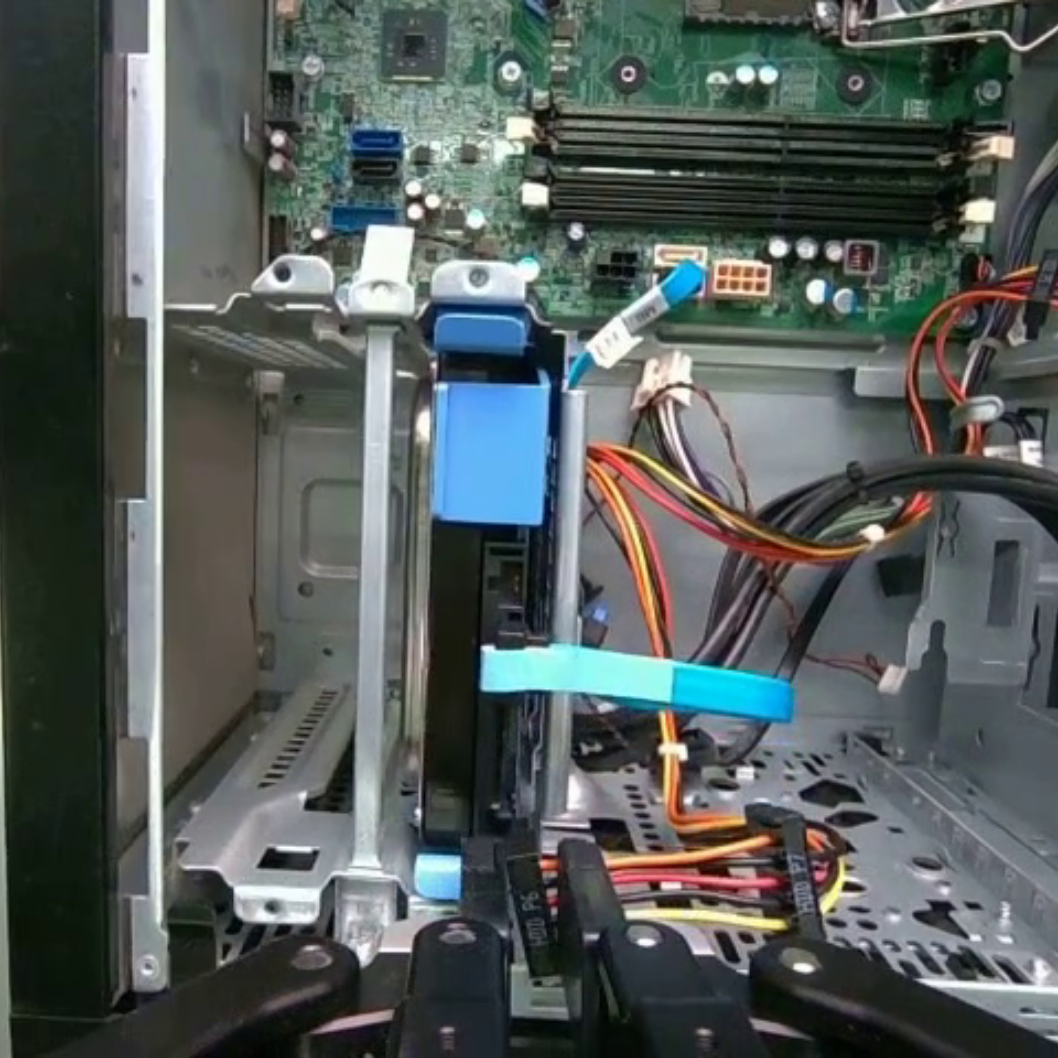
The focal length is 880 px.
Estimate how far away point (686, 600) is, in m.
0.317
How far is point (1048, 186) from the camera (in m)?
0.278
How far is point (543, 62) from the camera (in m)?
0.289
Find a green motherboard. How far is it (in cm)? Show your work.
Position in the image: (640, 87)
Edge pixels: (272, 151), (993, 171)
Span in the image = sqrt((993 - 272)^2 + (171 - 151)^2) = 721 px
Actual span: about 23.4 cm
Depth = focal length * actual span / span in the image = 880 * 23.4 / 721 = 28.6 cm
